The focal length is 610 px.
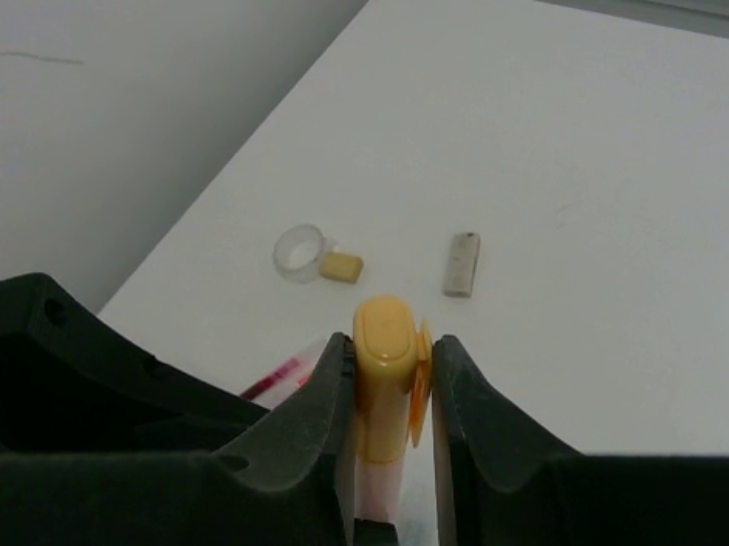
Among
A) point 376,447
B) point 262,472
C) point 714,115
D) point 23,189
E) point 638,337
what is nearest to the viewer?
point 262,472

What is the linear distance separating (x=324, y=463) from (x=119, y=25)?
2.074ft

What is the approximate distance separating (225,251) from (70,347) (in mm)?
446

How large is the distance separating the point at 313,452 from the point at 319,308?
44.0cm

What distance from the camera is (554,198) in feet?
1.605

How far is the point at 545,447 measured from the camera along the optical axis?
0.264 feet

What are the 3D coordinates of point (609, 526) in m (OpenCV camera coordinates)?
(0.016, 0.016, 0.038)

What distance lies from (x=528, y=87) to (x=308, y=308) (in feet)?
0.947

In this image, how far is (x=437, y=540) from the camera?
39.6 centimetres

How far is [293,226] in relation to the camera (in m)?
0.577

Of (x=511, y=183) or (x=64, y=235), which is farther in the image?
(x=64, y=235)

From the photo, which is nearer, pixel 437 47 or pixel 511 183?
pixel 511 183

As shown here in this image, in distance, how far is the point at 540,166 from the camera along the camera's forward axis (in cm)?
51.0

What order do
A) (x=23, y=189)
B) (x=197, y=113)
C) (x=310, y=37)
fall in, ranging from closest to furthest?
(x=23, y=189)
(x=197, y=113)
(x=310, y=37)

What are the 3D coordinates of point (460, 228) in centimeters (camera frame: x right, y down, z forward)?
(8.1, -3.8, 50.9)

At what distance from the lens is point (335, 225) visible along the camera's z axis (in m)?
0.559

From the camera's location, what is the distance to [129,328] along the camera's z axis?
0.588 meters

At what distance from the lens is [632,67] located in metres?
0.525

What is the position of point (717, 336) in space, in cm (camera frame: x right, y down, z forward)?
(23.7, 4.3, 39.3)

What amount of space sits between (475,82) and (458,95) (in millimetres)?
21

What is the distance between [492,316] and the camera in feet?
1.511

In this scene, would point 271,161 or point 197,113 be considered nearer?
point 271,161

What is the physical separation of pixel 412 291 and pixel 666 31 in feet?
1.101
